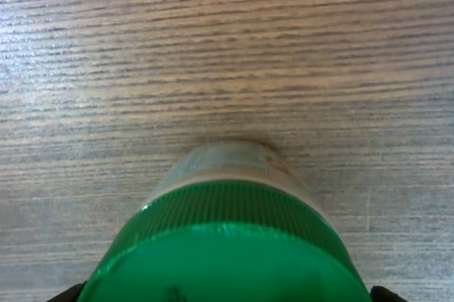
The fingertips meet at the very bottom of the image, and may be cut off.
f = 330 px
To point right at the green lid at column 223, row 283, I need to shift 1 mm to the left and 28 mm up.
